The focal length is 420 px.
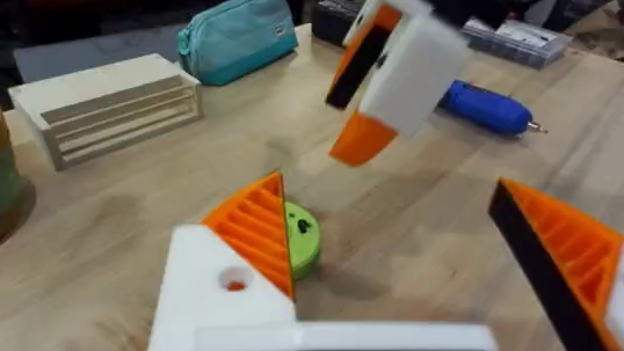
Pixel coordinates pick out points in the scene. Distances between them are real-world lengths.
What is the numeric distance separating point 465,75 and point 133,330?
0.632 m

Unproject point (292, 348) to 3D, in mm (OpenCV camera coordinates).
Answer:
(-5, 47, 114)

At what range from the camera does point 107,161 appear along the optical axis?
1.505 feet

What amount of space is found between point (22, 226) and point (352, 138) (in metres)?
0.313

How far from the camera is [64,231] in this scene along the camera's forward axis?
0.374m

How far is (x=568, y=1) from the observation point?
150.7 cm

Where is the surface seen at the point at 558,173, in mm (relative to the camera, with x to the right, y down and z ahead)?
(292, -3, 512)

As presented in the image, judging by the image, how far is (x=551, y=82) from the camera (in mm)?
723

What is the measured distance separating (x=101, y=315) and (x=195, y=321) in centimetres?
22.8

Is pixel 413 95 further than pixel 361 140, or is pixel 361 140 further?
pixel 361 140

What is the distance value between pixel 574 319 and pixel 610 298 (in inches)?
0.51

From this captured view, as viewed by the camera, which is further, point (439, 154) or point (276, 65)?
point (276, 65)

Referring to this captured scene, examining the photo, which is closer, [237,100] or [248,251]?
[248,251]

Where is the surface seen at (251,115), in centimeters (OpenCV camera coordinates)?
(-8.2, -8.1, 56.3)

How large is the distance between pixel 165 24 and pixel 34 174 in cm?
121.8

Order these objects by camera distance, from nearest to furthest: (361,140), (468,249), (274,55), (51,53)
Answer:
(361,140) → (468,249) → (274,55) → (51,53)

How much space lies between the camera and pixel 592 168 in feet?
1.730

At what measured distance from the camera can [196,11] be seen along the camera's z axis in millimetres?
1520

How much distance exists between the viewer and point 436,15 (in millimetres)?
240

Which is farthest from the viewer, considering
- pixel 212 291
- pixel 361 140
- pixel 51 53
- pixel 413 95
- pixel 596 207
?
pixel 51 53

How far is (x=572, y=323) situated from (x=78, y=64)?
1.384 m

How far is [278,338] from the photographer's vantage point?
11.6 centimetres

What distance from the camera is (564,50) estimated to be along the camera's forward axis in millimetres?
818
